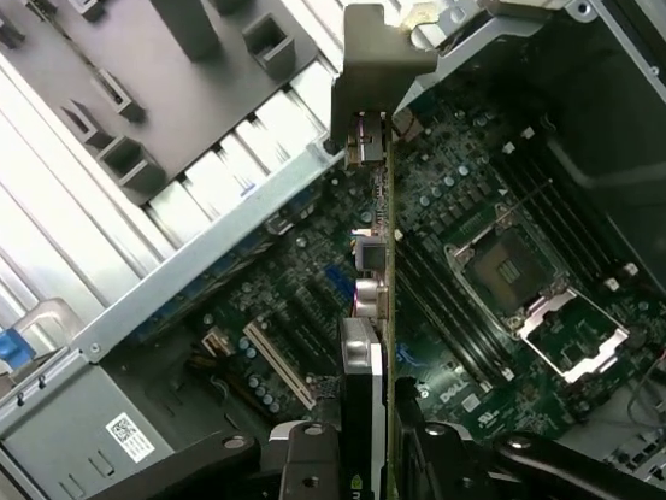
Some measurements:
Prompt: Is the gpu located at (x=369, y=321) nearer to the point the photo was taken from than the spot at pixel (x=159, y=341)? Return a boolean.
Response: true

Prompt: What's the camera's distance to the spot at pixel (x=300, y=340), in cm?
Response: 39.6

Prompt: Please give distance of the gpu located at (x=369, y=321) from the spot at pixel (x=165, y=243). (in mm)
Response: 300

